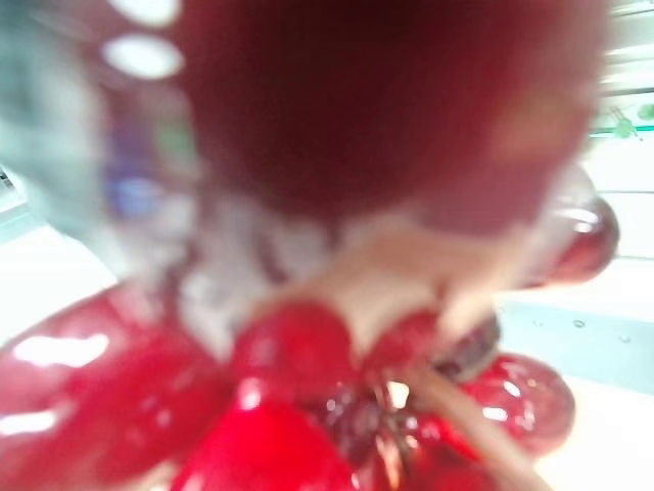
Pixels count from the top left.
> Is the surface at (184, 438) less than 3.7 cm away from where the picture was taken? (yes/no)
no
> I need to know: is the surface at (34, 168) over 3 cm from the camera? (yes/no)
yes
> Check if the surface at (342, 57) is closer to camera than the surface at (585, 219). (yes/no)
yes
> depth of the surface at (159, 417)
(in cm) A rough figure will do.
around 7 cm
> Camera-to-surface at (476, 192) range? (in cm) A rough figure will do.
around 7 cm
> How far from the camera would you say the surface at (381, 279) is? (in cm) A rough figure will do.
around 7 cm
